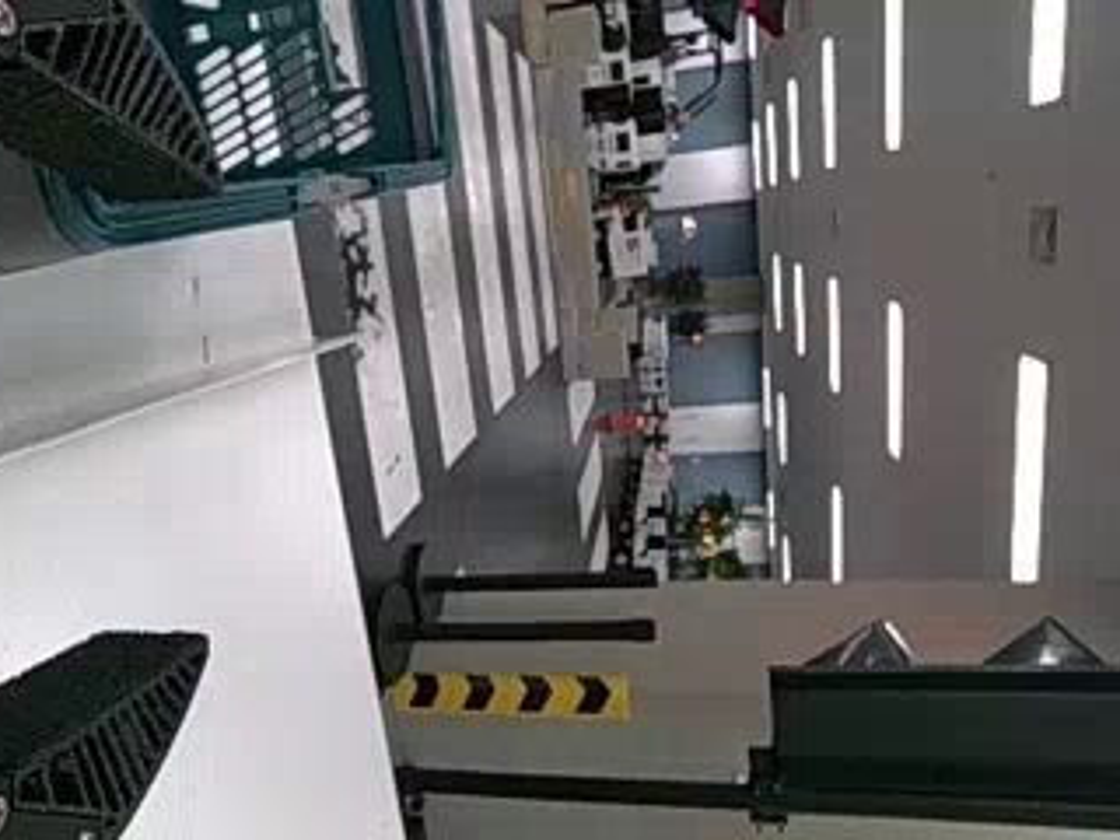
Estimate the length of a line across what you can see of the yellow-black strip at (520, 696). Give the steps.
Real size: about 76.7 cm
Endpoints: (397, 693), (628, 699)
Apparent size = sqrt((628 - 397)^2 + (699 - 693)^2) = 231 px
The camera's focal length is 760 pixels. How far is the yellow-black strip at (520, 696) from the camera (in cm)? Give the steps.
Depth = focal length * real size / apparent size = 760 * 76.7 / 231 = 252.3 cm
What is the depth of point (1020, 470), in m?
3.780
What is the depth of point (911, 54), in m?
5.101
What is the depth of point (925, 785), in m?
1.483
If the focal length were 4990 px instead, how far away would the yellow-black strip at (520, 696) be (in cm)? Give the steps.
Depth = focal length * real size / apparent size = 4990 * 76.7 / 231 = 1656.9 cm
